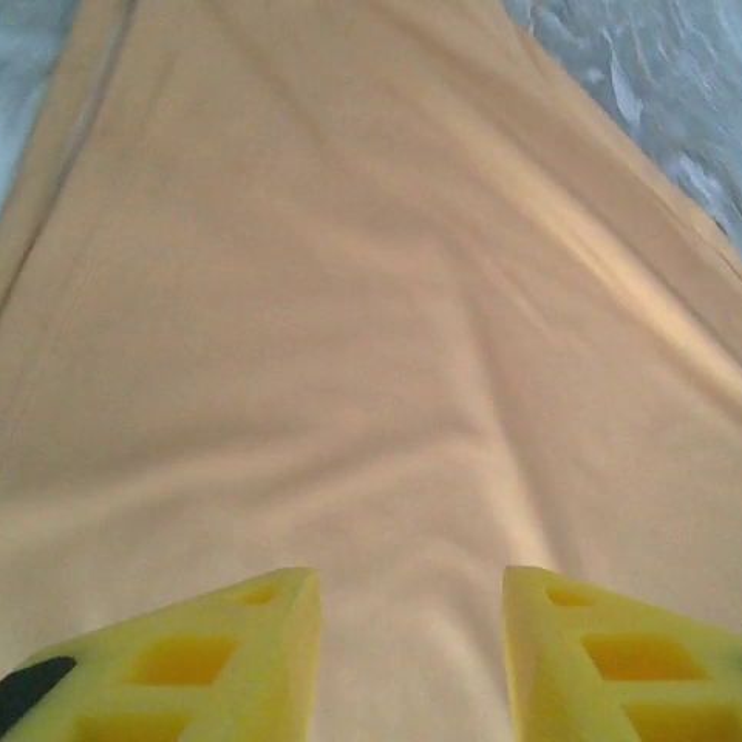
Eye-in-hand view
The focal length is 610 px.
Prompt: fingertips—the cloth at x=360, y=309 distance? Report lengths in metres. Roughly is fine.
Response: 0.15 m

